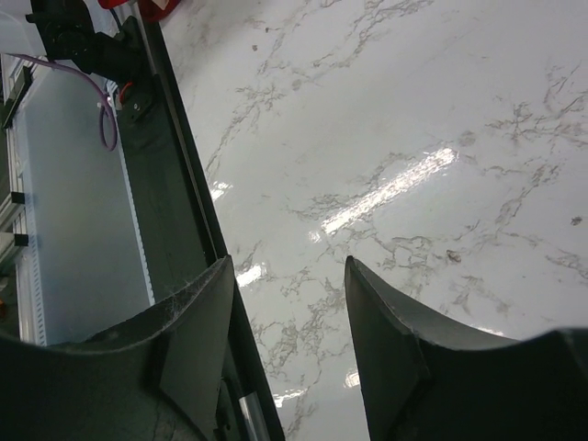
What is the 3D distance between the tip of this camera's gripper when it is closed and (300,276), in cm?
22.4

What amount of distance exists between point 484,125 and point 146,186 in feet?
1.49

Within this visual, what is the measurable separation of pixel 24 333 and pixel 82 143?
419mm

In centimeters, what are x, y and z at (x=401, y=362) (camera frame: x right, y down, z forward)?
(2.3, 3.0, 7.5)

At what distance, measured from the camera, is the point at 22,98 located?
2.942 ft

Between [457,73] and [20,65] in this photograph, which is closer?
[457,73]

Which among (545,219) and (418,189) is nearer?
(545,219)

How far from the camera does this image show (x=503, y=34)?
28.3 centimetres

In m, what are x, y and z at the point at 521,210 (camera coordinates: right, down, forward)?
(0.170, -0.008, 0.264)

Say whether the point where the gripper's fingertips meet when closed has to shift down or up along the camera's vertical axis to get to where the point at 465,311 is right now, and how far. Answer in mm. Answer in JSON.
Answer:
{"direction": "down", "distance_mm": 50}

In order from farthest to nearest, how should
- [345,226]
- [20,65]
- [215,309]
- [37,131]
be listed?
[20,65]
[37,131]
[345,226]
[215,309]

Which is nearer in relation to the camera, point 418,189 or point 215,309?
point 215,309

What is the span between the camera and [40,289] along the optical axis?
719 millimetres

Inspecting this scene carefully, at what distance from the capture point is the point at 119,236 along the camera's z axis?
1.867ft

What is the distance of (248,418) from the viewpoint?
1.264 ft

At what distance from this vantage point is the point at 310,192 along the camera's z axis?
374mm

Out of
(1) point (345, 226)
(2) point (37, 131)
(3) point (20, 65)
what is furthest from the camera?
(3) point (20, 65)

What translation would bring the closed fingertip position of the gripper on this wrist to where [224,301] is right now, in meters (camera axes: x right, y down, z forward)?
(-0.023, 0.009, -0.017)

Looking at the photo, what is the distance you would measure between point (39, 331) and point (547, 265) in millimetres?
835

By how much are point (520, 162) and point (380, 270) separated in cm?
13.9

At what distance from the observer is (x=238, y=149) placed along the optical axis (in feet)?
1.45

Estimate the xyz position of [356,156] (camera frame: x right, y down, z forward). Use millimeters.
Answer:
(62, -62, 347)

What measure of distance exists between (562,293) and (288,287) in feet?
0.76

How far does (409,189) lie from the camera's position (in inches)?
12.37

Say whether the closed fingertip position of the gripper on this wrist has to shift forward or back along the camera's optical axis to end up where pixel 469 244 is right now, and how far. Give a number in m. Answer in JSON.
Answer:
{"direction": "forward", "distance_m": 0.132}

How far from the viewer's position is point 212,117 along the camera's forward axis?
47.6 centimetres

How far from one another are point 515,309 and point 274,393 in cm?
24.5
